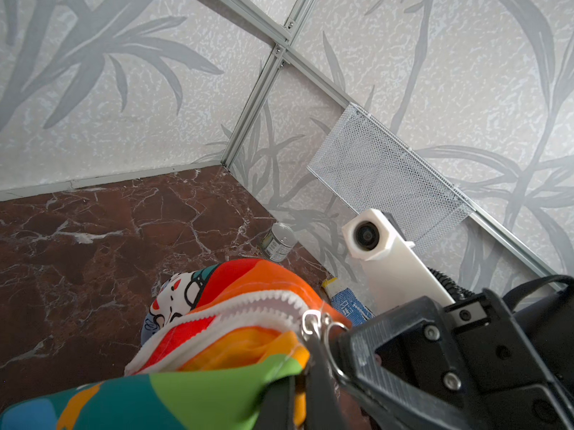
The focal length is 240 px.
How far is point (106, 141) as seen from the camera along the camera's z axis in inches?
18.89

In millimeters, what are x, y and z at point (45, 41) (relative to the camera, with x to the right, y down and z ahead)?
(-317, -213, 326)

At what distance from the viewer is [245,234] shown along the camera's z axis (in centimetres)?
62.0

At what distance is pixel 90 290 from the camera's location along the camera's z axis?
35.2 cm

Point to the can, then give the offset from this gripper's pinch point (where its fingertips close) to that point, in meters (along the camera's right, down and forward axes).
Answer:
(277,242), offset (-0.023, 0.011, 0.484)

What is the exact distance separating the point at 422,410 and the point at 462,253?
2.216ft

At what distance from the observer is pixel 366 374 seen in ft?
0.280

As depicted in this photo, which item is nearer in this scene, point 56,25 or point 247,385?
point 247,385

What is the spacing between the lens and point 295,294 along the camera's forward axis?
0.103m

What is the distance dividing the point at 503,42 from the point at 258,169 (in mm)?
670

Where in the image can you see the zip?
[249,310]

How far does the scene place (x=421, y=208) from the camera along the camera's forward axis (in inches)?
23.34

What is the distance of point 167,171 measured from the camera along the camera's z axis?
0.617 metres

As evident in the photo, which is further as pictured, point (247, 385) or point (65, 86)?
point (65, 86)

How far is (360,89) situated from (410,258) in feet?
1.940

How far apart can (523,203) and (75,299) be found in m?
0.871

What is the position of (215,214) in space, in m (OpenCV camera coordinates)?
(-0.178, -0.002, 0.610)

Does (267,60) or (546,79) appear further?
(267,60)

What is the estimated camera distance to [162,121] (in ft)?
1.813
